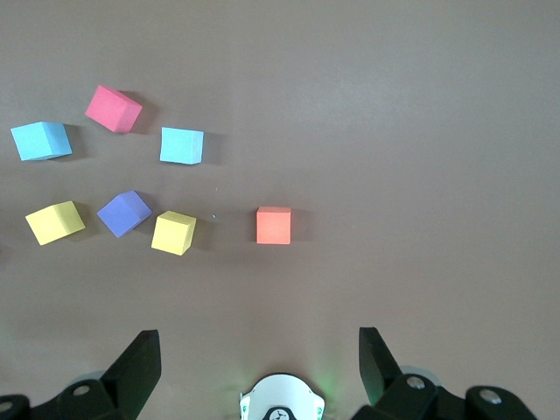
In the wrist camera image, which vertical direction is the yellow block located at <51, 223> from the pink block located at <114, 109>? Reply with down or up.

down

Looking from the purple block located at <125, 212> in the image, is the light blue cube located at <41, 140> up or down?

up

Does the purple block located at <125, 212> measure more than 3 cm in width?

yes

